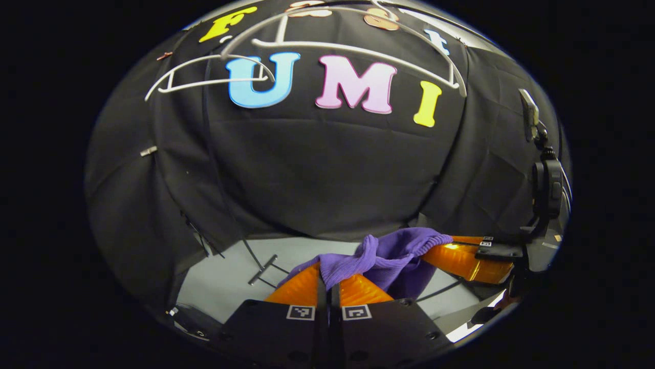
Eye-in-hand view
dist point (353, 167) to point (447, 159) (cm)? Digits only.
68.4
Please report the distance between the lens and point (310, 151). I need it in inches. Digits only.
28.2
